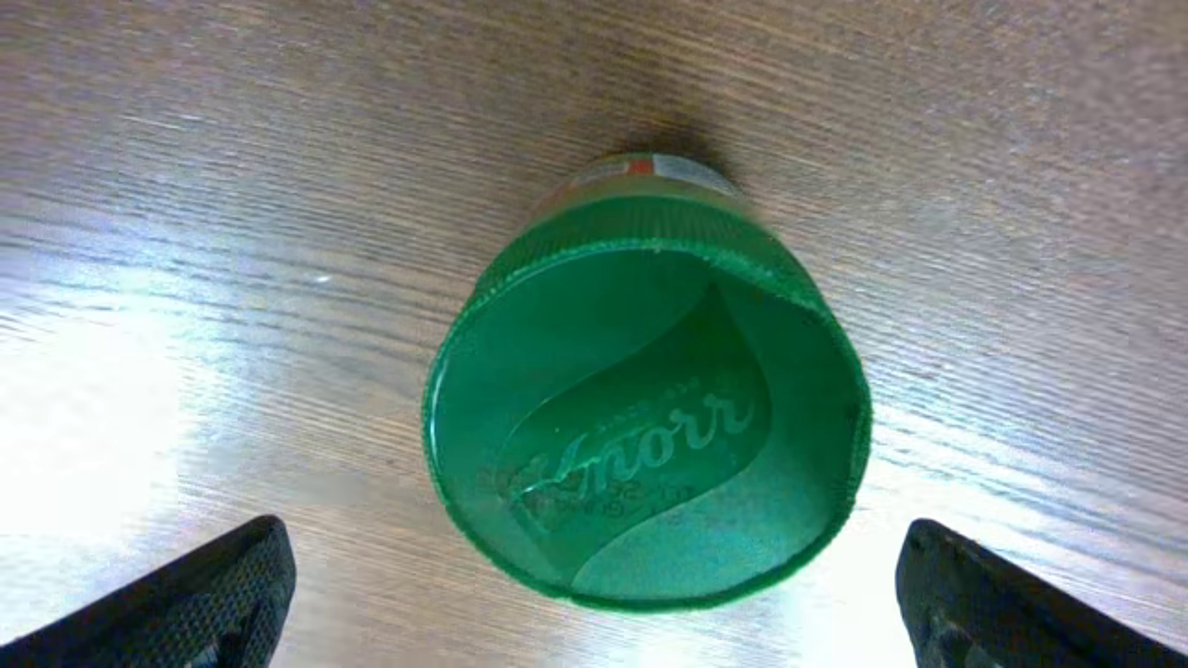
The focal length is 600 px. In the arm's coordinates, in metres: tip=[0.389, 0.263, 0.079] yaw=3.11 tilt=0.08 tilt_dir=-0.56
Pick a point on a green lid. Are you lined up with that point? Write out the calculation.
Green lid: at (646, 418)
Where the gripper would land: (587, 553)
Offset right in the picture ≈ 0.008 m
Offset up in the picture ≈ 0.023 m
Picture right, in the arm's axes = (cos(yaw), sin(yaw)) = (cos(3.11), sin(3.11)) = (-1.000, 0.032)
Picture up, in the arm's axes = (-sin(yaw), cos(yaw)) = (-0.032, -1.000)
Move = offset right × picture right + offset up × picture up = 0.008 × (-1.000, 0.032) + 0.023 × (-0.032, -1.000) = (-0.009, -0.023) m
Target = tip + move = (0.389, 0.263) + (-0.009, -0.023) = (0.380, 0.240) m
Length of the move = √((-0.009)² + (-0.023)²) = 0.025 m
Lined up (within 0.02 m)? 0.025 ≥ 0.02, so no
